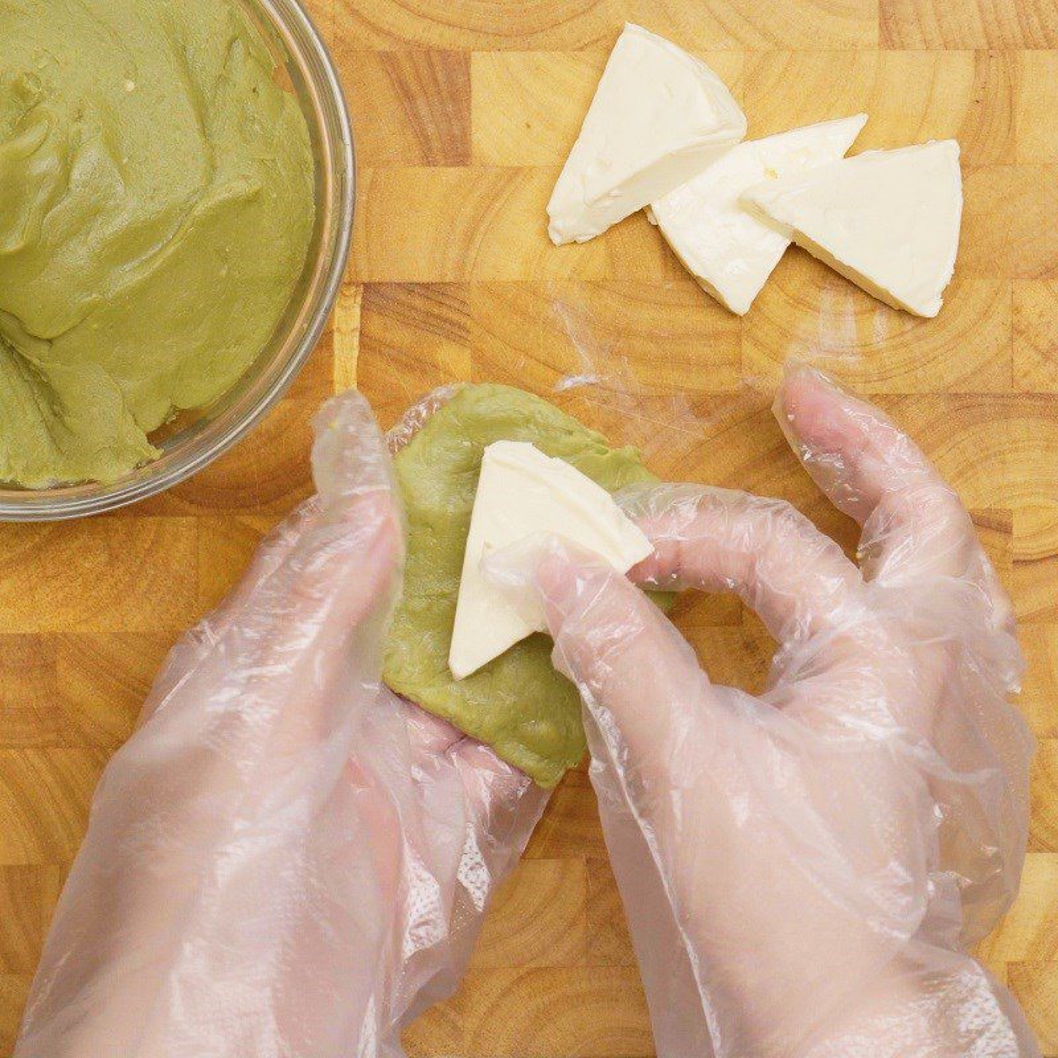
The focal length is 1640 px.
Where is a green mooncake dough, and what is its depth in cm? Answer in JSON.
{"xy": [435, 571], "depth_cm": 38.8}
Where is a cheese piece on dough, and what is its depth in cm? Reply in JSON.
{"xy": [523, 515], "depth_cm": 37.5}
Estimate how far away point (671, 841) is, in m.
0.363
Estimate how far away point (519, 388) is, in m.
0.405
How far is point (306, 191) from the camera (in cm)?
37.2
